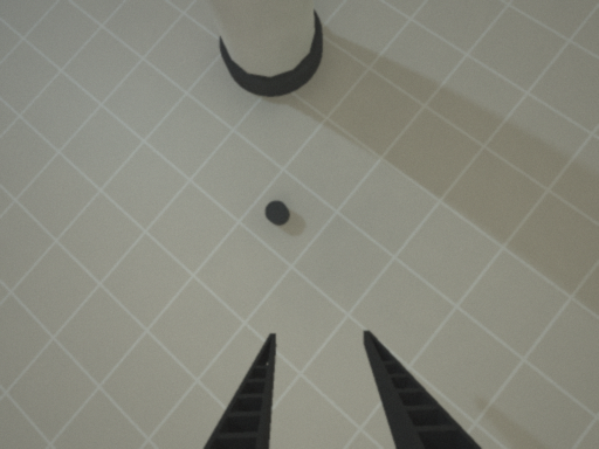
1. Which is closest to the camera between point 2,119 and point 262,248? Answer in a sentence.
Pretty sure it's point 262,248.
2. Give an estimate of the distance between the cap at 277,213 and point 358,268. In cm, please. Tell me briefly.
Around 7.8 cm.
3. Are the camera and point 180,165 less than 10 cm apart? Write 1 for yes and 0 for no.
0
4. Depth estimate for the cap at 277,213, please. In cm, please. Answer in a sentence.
It's 24.4 cm away.
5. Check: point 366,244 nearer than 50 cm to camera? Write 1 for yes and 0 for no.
1
